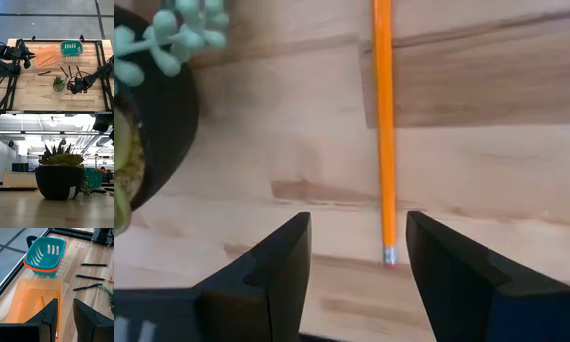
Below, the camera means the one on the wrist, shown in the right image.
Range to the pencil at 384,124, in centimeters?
About 14.4 cm
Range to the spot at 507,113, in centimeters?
About 13.2 cm
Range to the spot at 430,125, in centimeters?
About 14.3 cm
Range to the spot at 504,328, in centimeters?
About 5.7 cm
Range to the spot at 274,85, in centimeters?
About 15.3 cm
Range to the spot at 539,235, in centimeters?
About 15.9 cm
